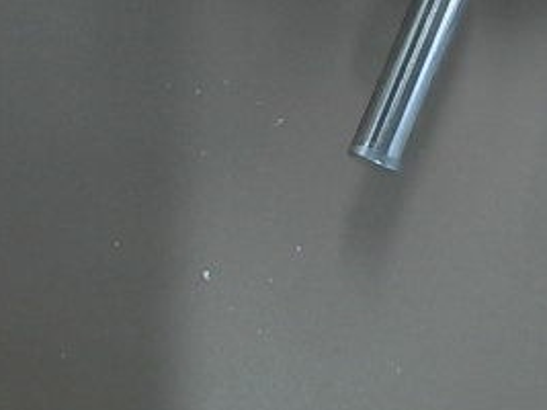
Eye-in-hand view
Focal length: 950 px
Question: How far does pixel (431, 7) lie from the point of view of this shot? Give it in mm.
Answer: 310

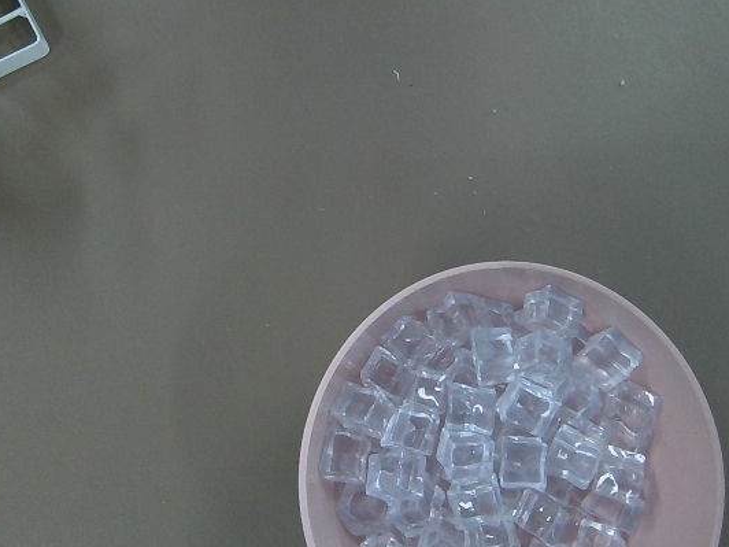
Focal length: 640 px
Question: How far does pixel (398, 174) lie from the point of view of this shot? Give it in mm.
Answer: 416

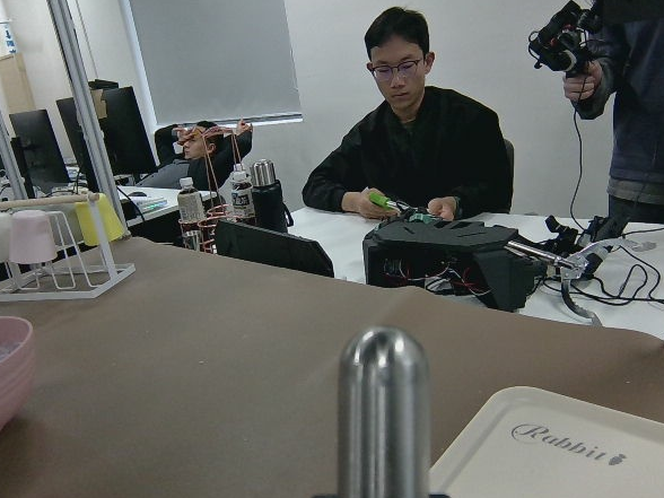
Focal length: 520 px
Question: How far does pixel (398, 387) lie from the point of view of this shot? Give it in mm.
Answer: 111

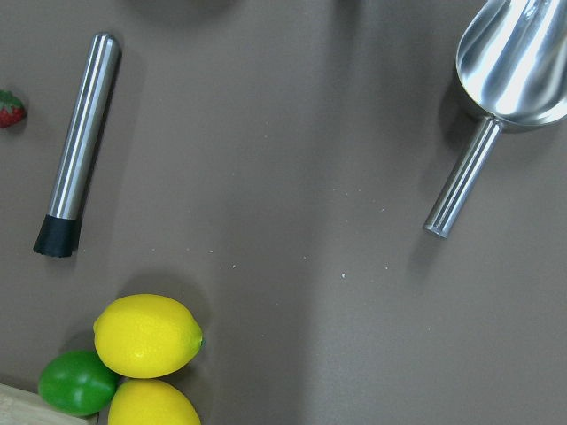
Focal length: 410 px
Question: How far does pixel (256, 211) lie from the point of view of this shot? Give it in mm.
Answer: 363

